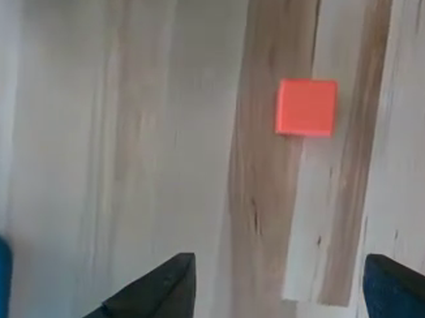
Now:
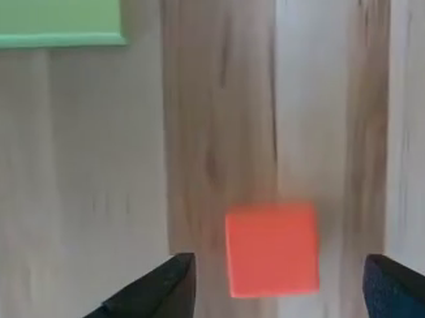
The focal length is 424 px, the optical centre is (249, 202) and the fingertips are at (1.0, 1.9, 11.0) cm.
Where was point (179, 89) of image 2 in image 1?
[258, 8]
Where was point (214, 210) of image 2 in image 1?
[269, 90]
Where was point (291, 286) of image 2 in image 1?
[315, 129]
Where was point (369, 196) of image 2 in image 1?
[369, 96]
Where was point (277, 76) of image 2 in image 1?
[320, 9]
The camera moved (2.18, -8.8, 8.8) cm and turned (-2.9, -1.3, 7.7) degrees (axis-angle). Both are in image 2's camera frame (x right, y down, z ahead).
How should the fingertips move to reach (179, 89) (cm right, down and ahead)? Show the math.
Match in image 1: (258, 8)
Lens distortion: small
With the camera's turn undone = (258, 8) rotated by (2.9, 1.3, -7.7) degrees = (240, -19)
Parallax in y = -19 - 89 = -108 px
Pixels from centre = -19 - 202 = -221 px
Depth = (focal length * move down - pixels from centre * move ahead) / parallax = (424 * (-8.8) - (-221) * 8.8) / (-108) = (-3731.2 - (-1944.8)) / (-108) = -1786.4 / (-108) = 16.5 cm
Right of the camera = (x - centre x) * depth / focal length = (179 - 249) * 16.5 / 424 = -2.7 cm
Down from the camera = (y - centre y) * depth / focal length = (89 - 202) * 16.5 / 424 = -4.4 cm
Offset = (right, down, depth) - fingertips = (-2.7, -4.4, 16.5) - (1.0, 1.9, 11.0) = (-3.7, -6.3, 5.5) cm
Would the fingertips close on that exact spot? no
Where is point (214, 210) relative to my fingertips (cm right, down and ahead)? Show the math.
Match in image 1: (269, 90)
Lens distortion: small
With the camera's turn undone = (269, 90) rotated by (2.9, 1.3, -7.7) degrees = (262, 64)
Parallax in y = 64 - 210 = -146 px
Pixels from centre = 64 - 202 = -138 px
Depth = (focal length * move down - pixels from centre * move ahead) / parallax = (424 * (-8.8) - (-138) * 8.8) / (-146) = (-3731.2 - (-1214.4)) / (-146) = -2516.8 / (-146) = 17.2 cm
Right of the camera = (x - centre x) * depth / focal length = (214 - 249) * 17.2 / 424 = -1.4 cm
Down from the camera = (y - centre y) * depth / focal length = (210 - 202) * 17.2 / 424 = 0.3 cm
Offset = (right, down, depth) - fingertips = (-1.4, 0.3, 17.2) - (1.0, 1.9, 11.0) = (-2.4, -1.6, 6.2) cm
Would the fingertips close on that exact spot? no
